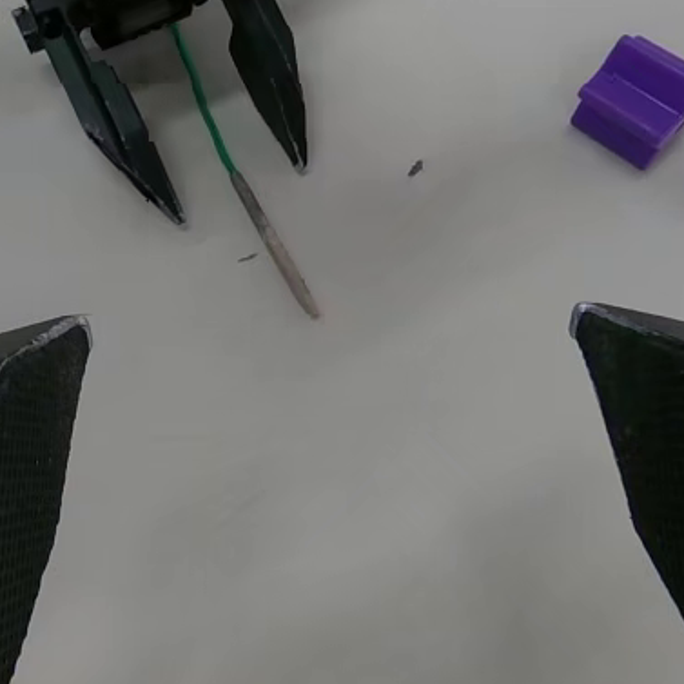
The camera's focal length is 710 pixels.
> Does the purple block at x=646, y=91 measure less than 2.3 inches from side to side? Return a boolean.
true
